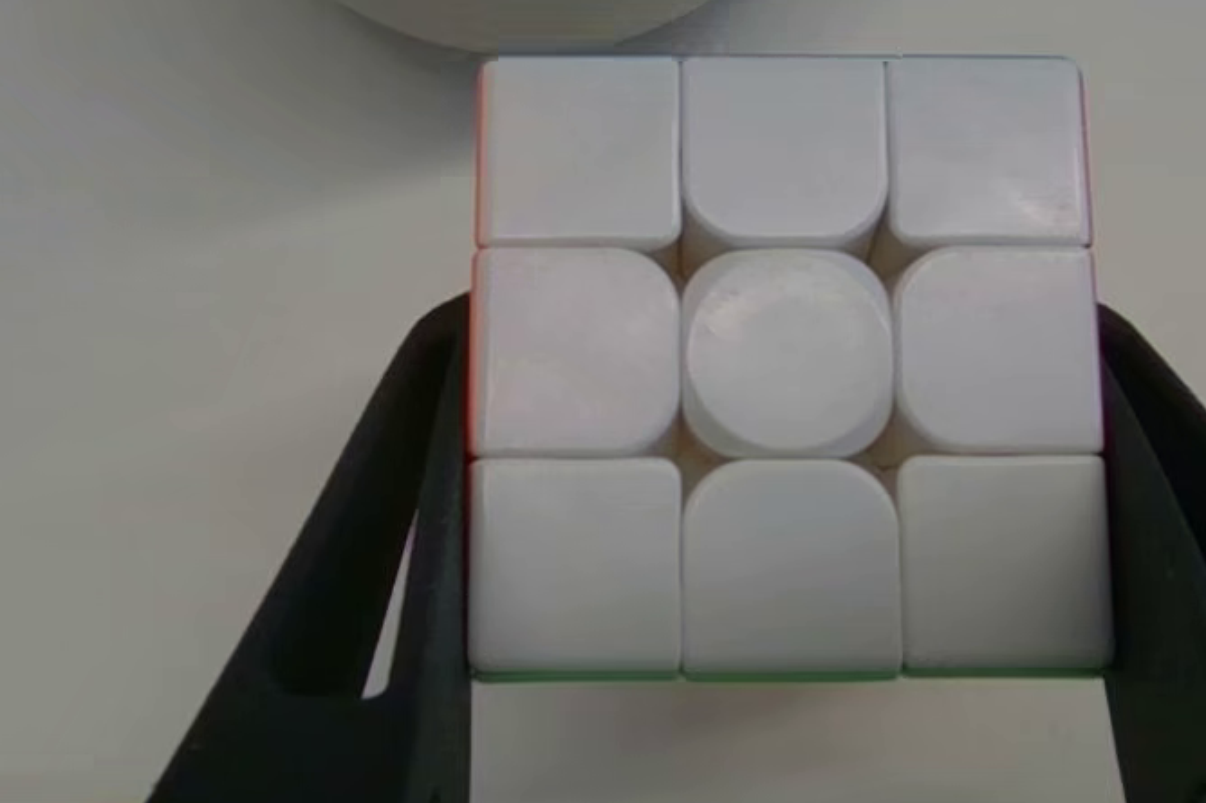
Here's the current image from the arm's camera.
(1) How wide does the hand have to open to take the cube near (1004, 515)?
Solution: 1.9 centimeters
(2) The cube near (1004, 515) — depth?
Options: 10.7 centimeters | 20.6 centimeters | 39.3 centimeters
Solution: 10.7 centimeters
